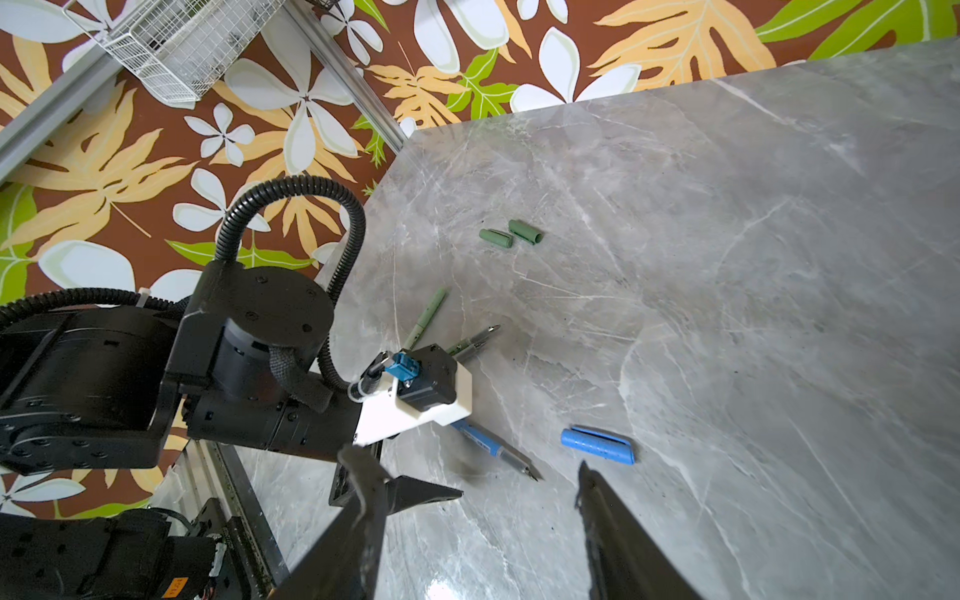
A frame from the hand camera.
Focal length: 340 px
Swiping the pale green pen near column 429, row 316 toward the gripper: left or right, from the camera's view? Return JSON. -> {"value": "right"}
Gripper shoves the blue cap near column 598, row 444 sideways, camera view: which way does it go, right or left? Return JSON. -> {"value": "right"}
If the blue cap near column 598, row 444 were pushed straight away from the pale green pen near column 429, row 316, which way would it move from the camera's view, right or left? Return JSON. -> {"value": "right"}
